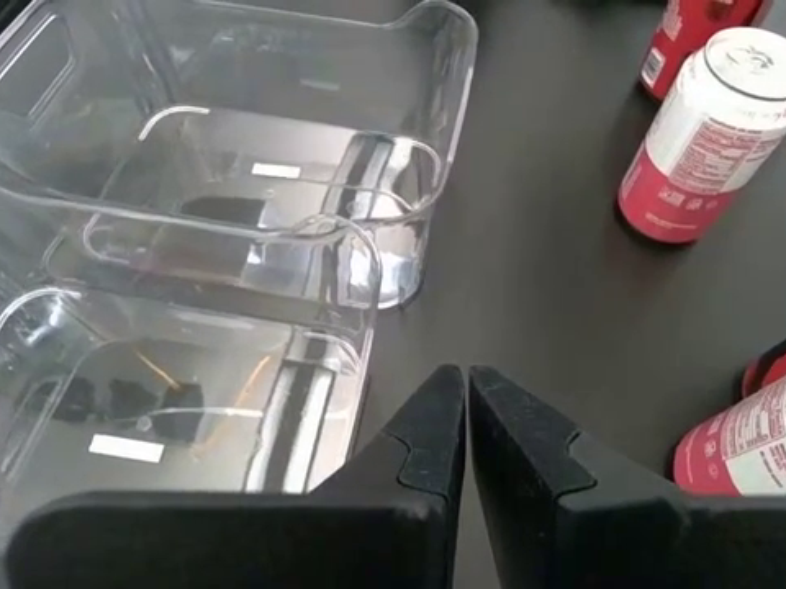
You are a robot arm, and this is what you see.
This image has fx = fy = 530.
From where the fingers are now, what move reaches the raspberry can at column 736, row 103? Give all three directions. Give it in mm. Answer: Travel 148 millimeters right, 58 millimeters up and 187 millimeters forward.
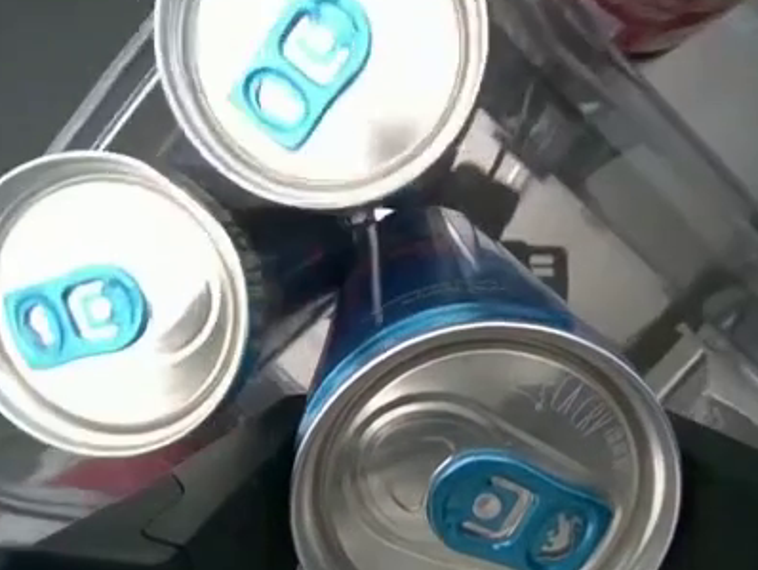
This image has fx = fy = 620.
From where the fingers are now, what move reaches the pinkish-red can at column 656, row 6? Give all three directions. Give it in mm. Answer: Travel 57 millimeters right, 80 millimeters up and 98 millimeters forward.
